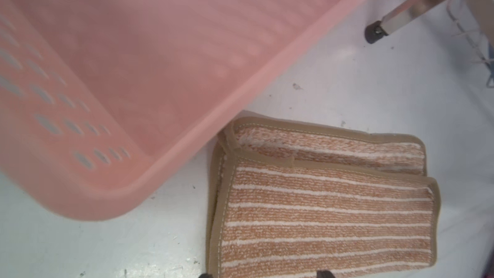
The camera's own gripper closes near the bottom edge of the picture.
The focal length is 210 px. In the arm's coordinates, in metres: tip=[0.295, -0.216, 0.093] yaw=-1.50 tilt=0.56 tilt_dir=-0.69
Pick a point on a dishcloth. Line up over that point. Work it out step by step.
Dishcloth: pixel (304, 214)
Going straight down, the gripper lands at: (214, 223)
Error right in the image ≈ 0.084 m
Error up in the image ≈ -0.005 m (measured in the arm's xy plane; from this camera angle, the point appears above the landing spot)
Image right, in the arm's axes = (cos(yaw), sin(yaw)) = (cos(-1.50), sin(-1.50)) = (0.071, -0.997)
Image up, in the arm's axes = (-sin(yaw), cos(yaw)) = (0.997, 0.071)
Move = error right × image right + error up × image up = 0.084 × (0.071, -0.997) + (-0.005) × (0.997, 0.071) = (0.001, -0.084) m
New position = tip + move = (0.295, -0.216) + (0.001, -0.084) = (0.296, -0.300) m
Distance to move = √(0.001² + (-0.084)²) = 0.084 m
Already lined up (within 0.02 m)? 0.084 ≥ 0.02, so no
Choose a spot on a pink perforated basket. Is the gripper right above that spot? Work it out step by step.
Pink perforated basket: pixel (103, 71)
Going straight down, the gripper lands at: (214, 223)
Error right in the image ≈ -0.066 m
Error up in the image ≈ 0.099 m
Image right, in the arm's axes = (cos(yaw), sin(yaw)) = (cos(-1.50), sin(-1.50)) = (0.071, -0.997)
Image up, in the arm's axes = (-sin(yaw), cos(yaw)) = (0.997, 0.071)
Move = error right × image right + error up × image up = -0.066 × (0.071, -0.997) + 0.099 × (0.997, 0.071) = (0.094, 0.073) m
New position = tip + move = (0.295, -0.216) + (0.094, 0.073) = (0.389, -0.143) m
Distance to move = √(0.094² + 0.073²) = 0.119 m
Lined up (within 0.02 m)? 0.119 ≥ 0.02, so no
